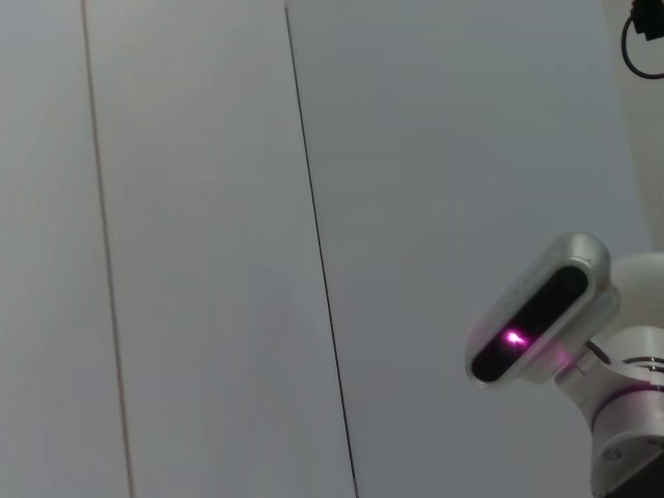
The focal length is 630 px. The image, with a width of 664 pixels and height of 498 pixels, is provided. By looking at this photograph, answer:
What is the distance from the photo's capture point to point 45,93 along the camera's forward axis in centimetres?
45.4

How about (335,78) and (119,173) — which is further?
(335,78)

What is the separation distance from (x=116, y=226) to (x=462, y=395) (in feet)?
1.59

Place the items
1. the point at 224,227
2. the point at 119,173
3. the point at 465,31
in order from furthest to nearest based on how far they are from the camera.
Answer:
the point at 465,31
the point at 224,227
the point at 119,173

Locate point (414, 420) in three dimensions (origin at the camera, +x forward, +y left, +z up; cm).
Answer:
(80.4, -11.3, -21.4)

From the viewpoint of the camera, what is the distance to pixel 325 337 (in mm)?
832

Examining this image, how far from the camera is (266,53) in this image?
32.37 inches

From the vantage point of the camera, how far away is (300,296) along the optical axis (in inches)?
31.00

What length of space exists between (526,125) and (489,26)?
0.13 meters

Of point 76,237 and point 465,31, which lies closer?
point 76,237

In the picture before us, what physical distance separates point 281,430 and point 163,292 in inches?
9.10

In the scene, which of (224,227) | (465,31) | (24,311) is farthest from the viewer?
(465,31)

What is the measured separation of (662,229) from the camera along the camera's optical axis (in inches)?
35.92

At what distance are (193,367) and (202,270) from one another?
3.70 inches

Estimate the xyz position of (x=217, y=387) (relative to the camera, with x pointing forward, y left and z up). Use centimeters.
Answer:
(58.7, 10.0, -12.6)

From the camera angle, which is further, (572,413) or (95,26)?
(572,413)

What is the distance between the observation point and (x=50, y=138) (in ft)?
1.48

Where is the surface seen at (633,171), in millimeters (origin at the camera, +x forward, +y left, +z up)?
(754, -364, 95)

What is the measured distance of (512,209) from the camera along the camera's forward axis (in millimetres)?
782

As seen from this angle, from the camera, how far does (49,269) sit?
429 millimetres

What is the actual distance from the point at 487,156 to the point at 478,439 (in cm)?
35.1

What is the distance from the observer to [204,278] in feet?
1.97

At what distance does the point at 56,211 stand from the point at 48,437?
0.15 metres
